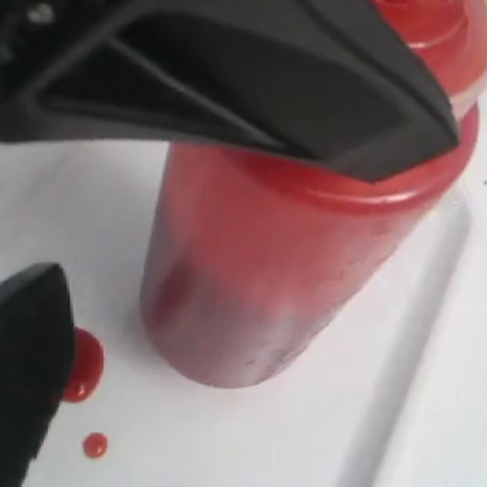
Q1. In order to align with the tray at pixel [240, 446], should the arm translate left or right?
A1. The tray at pixel [240, 446] lies to the gripper's left.

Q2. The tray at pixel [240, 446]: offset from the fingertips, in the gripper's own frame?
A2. The hand-frame displacement from the fingertips to the tray at pixel [240, 446] is 27 millimeters left, 131 millimeters down and 114 millimeters forward.

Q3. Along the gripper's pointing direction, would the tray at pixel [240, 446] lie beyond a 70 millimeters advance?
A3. Yes

